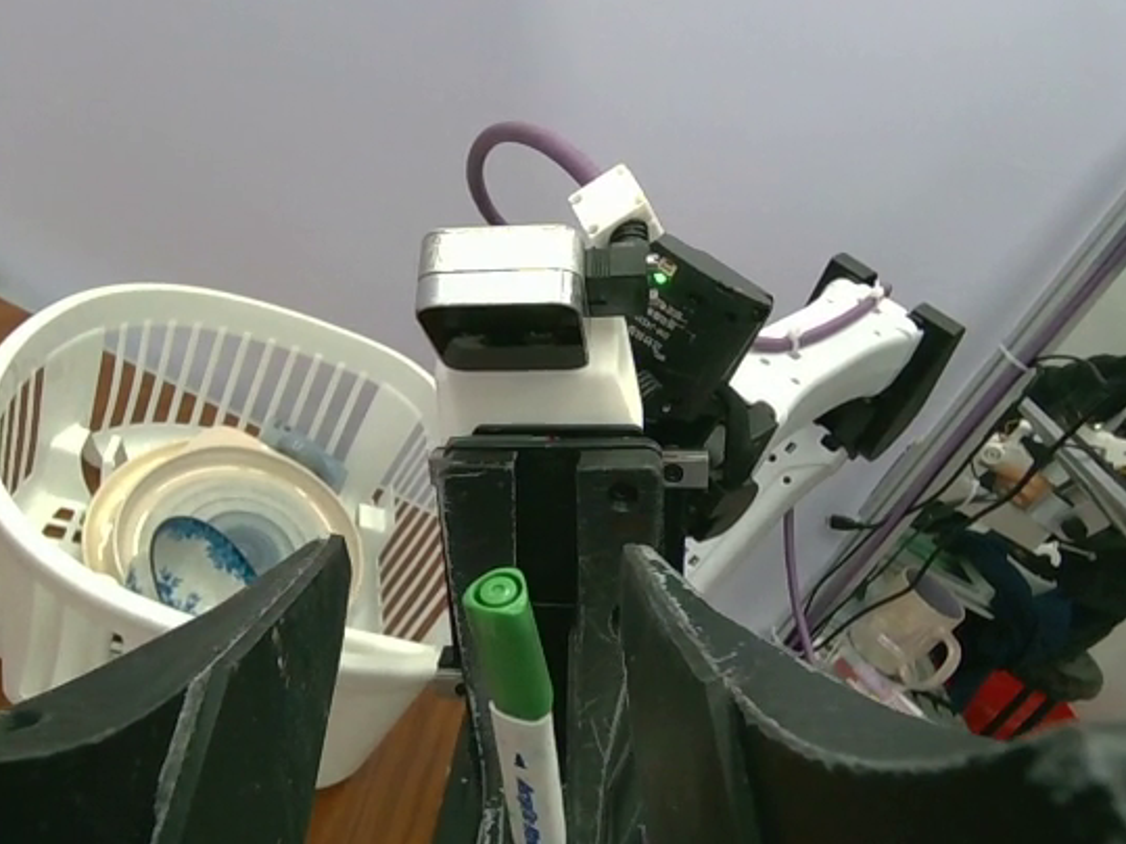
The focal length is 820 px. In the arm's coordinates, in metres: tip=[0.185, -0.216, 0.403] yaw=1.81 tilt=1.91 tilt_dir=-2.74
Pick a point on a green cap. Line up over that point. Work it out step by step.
Green cap: pixel (496, 604)
Going straight down, the gripper lands at: (464, 588)
Gap right in the image ≈ 0.007 m
Gap up in the image ≈ -0.003 m
Image right, in the arm's axes = (cos(yaw), sin(yaw)) = (cos(1.81), sin(1.81)) = (-0.237, 0.972)
Image up, in the arm's axes = (-sin(yaw), cos(yaw)) = (-0.972, -0.237)
Move = gap right × image right + gap up × image up = 0.007 × (-0.237, 0.972) + (-0.003) × (-0.972, -0.237) = (0.001, 0.008) m
New position = tip + move = (0.185, -0.216) + (0.001, 0.008) = (0.186, -0.208) m
Length of the move = √(0.001² + 0.008²) = 0.008 m
Already lined up (within 0.02 m)? 0.008 < 0.02, so yes
